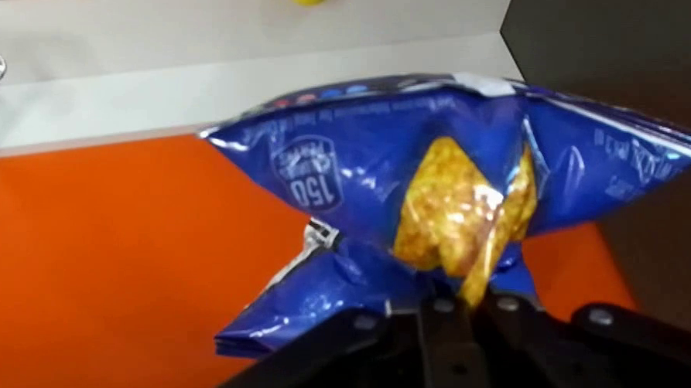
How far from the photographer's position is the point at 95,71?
740mm

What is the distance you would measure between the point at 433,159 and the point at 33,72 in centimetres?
73.5

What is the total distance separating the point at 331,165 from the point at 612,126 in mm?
67

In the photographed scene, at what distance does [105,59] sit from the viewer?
72.8 centimetres

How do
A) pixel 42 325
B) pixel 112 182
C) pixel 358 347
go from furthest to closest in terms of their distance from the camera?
pixel 112 182, pixel 42 325, pixel 358 347

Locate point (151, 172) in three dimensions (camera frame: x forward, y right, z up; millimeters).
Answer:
(677, -232, 25)

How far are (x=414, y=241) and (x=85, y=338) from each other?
0.52 m

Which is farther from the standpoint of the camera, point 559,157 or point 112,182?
point 112,182

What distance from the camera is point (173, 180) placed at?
0.67m

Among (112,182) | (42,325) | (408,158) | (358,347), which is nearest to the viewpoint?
(358,347)

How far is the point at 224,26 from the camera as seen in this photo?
0.72m

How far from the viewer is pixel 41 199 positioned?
0.65 m

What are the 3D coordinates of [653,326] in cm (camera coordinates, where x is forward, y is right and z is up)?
(11.7, 6.4, -2.8)

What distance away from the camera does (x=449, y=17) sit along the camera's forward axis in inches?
30.11

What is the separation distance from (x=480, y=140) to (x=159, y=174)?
1.965 feet

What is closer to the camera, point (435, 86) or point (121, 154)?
point (435, 86)

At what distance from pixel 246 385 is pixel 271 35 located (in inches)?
27.06

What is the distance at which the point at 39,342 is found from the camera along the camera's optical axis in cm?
55.5

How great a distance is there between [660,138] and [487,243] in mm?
50

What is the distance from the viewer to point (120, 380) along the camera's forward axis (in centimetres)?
53.5

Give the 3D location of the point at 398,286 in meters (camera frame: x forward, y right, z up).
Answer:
(0.154, 0.015, -0.025)

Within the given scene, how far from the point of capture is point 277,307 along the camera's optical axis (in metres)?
0.16

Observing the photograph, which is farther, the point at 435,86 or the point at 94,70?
the point at 94,70
